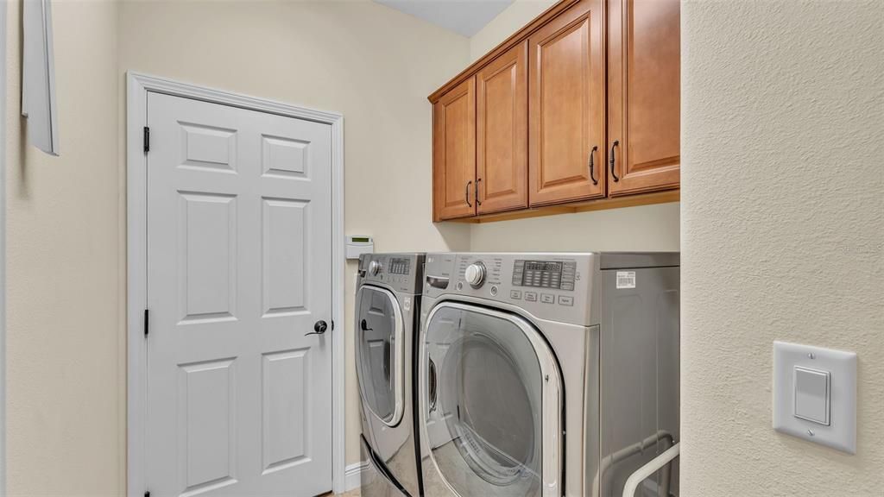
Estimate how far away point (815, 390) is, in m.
0.461
